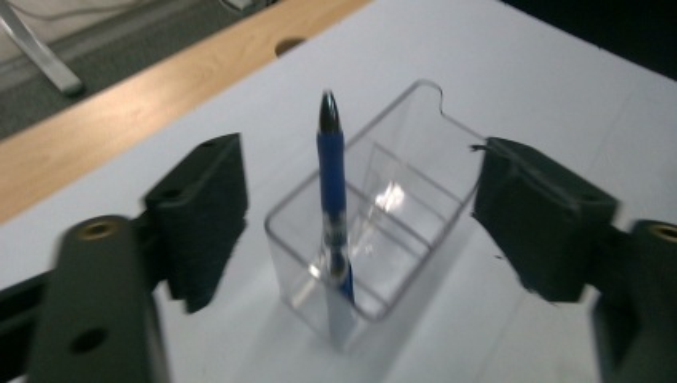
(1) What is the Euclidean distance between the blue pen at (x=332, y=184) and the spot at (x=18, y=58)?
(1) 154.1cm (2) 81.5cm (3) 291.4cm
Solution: (1) 154.1cm
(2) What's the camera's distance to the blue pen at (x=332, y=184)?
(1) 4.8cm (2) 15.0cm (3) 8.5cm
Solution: (2) 15.0cm
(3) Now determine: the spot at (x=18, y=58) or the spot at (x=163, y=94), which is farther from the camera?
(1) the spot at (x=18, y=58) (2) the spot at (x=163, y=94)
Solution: (1) the spot at (x=18, y=58)
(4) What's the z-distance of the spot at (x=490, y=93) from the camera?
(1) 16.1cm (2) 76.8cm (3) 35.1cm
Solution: (3) 35.1cm
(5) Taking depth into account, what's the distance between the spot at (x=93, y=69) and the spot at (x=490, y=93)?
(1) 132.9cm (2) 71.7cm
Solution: (1) 132.9cm
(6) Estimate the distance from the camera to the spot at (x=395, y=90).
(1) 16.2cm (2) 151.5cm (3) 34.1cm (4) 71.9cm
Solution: (3) 34.1cm
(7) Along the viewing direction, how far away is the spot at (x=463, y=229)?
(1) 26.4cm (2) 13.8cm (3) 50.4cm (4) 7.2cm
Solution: (1) 26.4cm
